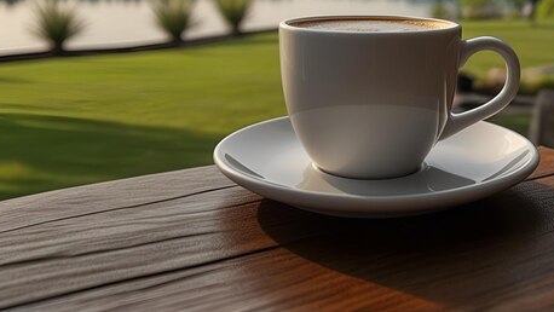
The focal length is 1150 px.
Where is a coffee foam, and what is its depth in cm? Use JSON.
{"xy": [371, 24], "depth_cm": 56.4}
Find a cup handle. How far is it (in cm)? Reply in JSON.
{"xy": [496, 100], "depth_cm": 55.4}
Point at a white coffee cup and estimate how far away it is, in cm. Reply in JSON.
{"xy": [380, 88], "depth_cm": 50.7}
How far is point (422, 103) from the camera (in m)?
0.516
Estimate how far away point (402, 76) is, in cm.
50.7
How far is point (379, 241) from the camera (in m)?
0.486
